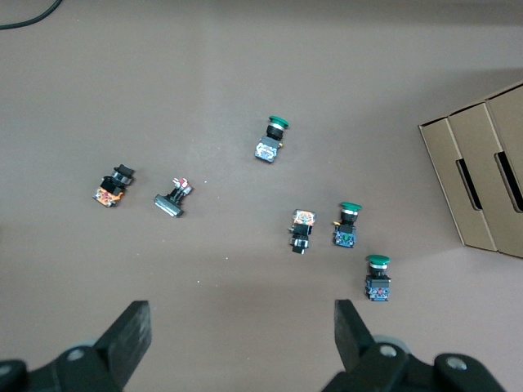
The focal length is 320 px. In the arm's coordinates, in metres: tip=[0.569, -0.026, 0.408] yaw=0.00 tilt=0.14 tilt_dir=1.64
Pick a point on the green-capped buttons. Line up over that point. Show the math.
Green-capped buttons: at (346, 224)
Spot straight below the gripper: (258, 235)
Offset right in the image ≈ 0.158 m
Offset up in the image ≈ 0.018 m
Image right, in the arm's axes = (cos(yaw), sin(yaw)) = (cos(0.00), sin(0.00)) = (1.000, 0.000)
Image up, in the arm's axes = (-sin(yaw), cos(yaw)) = (0.000, 1.000)
Move = offset right * image right + offset up * image up = 0.158 * (1.000, 0.000) + 0.018 * (0.000, 1.000) = (0.158, 0.018) m
New position = tip + move = (0.569, -0.026) + (0.158, 0.018) = (0.727, -0.008) m
Distance to move = sqrt(0.158^2 + 0.018^2) = 0.159 m
Already lined up (within 0.02 m)? 0.159 >= 0.02, so no
